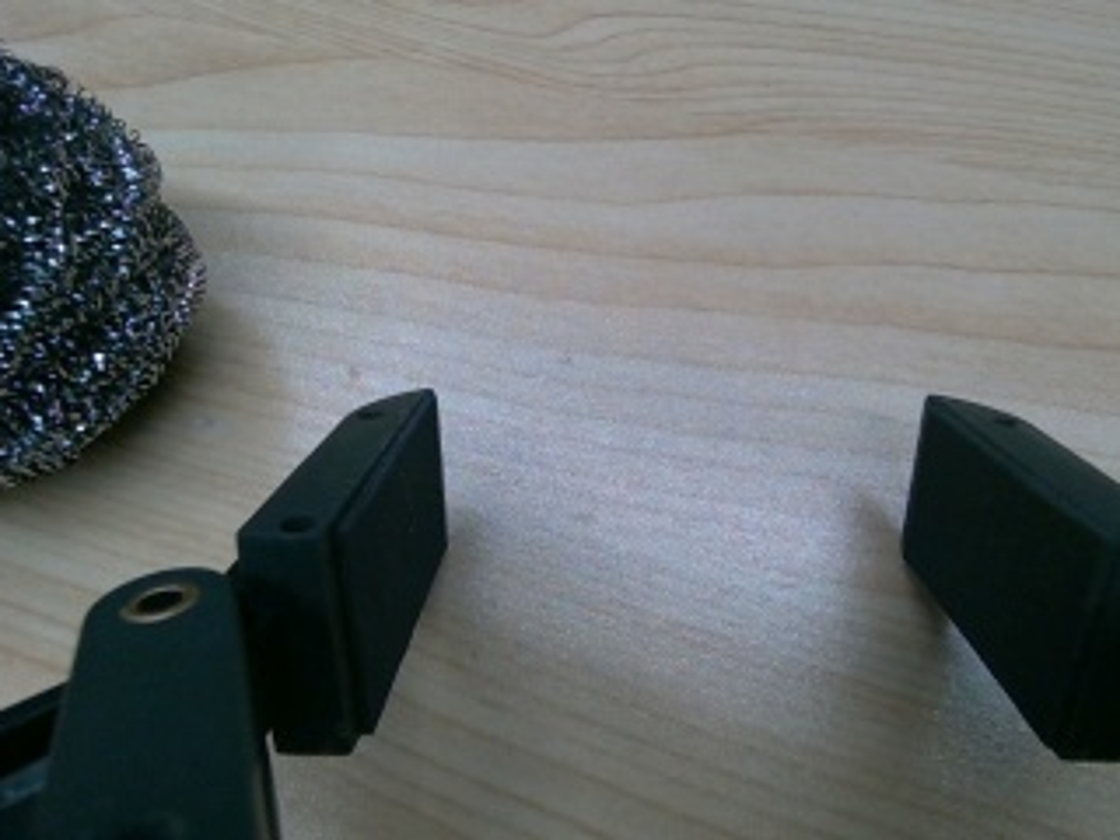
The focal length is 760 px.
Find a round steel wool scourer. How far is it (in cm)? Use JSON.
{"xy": [36, 257], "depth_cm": 8.5}
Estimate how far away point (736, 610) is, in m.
0.102
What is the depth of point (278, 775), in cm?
9.0
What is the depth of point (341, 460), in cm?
7.4
